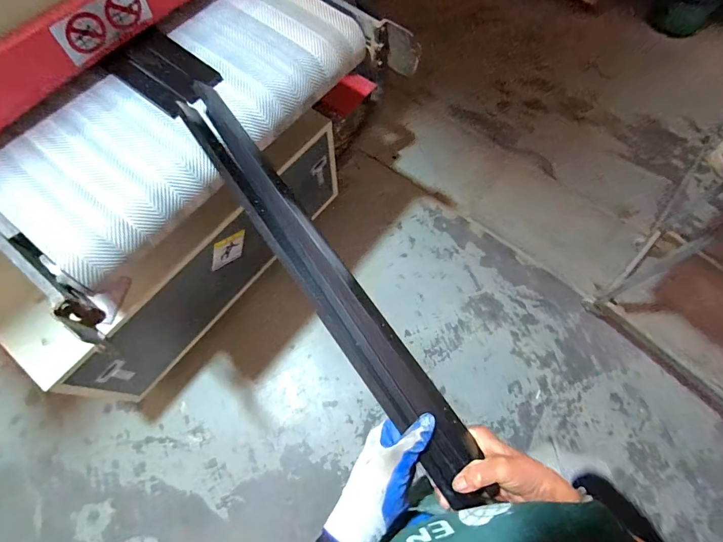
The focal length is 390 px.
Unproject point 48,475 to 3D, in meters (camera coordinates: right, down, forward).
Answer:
(-1.132, 0.741, 1.393)

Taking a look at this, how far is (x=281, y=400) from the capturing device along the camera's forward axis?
1.442m

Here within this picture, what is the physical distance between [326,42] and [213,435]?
1.314 m

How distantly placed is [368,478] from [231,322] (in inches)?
46.16

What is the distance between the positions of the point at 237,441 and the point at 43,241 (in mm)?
1001

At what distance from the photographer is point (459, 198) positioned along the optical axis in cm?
183.6

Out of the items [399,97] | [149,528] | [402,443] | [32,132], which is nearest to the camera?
[402,443]

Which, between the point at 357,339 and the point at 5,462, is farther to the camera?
the point at 5,462

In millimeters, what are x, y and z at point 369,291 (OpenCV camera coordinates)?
(33, 89, 1623)

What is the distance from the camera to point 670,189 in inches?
74.35

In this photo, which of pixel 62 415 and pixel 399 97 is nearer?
pixel 62 415

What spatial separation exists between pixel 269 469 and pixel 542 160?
6.002 ft

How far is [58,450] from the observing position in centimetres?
141.5

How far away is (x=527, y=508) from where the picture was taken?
1.059 feet

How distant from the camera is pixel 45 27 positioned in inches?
26.49

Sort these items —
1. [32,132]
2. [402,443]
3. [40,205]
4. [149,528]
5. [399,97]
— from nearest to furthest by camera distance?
1. [402,443]
2. [40,205]
3. [32,132]
4. [149,528]
5. [399,97]

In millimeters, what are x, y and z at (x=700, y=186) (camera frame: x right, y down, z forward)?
(1657, -411, 1879)

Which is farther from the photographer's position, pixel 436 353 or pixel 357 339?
pixel 436 353

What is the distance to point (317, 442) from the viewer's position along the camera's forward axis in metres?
1.379

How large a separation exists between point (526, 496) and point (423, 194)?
153.6cm

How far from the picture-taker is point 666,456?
1.415m

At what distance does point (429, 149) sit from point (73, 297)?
161.9 centimetres

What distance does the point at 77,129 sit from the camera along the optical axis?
739 millimetres
